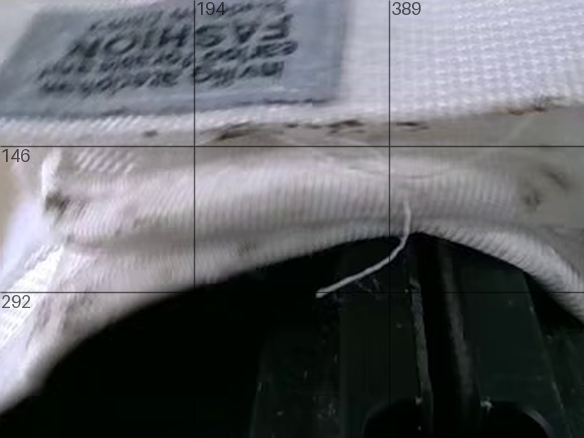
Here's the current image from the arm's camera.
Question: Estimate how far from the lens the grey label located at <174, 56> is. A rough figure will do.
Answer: Approximately 7 cm

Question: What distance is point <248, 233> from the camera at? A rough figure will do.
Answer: Approximately 6 cm

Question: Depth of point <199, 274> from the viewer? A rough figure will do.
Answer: Approximately 6 cm

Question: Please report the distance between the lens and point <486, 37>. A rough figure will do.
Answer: Approximately 6 cm

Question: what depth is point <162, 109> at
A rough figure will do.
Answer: Approximately 6 cm

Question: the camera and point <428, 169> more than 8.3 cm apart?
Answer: Nope

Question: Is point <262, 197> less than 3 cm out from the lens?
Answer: Nope

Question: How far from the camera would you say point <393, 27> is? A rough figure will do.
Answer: Approximately 7 cm

